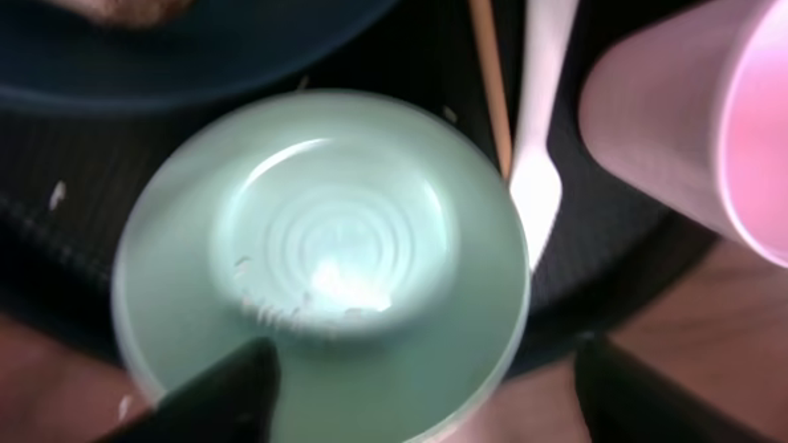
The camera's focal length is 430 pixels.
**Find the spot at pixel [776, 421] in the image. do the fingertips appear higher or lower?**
In the image, the fingertips appear higher than the spot at pixel [776, 421].

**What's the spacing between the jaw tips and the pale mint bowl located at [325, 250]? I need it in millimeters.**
Right now, the pale mint bowl located at [325, 250] is 80mm from the gripper tips.

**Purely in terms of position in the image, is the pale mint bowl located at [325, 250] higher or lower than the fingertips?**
In the image, the pale mint bowl located at [325, 250] appears higher than the fingertips.

